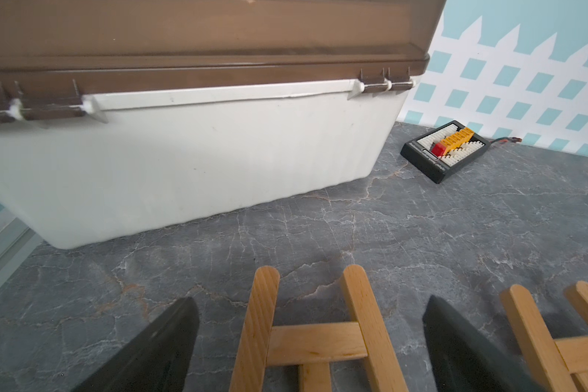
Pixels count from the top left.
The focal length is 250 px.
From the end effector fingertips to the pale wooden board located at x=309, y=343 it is 8 centimetres.
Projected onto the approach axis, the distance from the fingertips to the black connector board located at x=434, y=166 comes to 23 centimetres.
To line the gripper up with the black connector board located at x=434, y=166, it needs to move 16 centimetres to the right.
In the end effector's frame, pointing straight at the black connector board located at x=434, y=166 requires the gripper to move down.
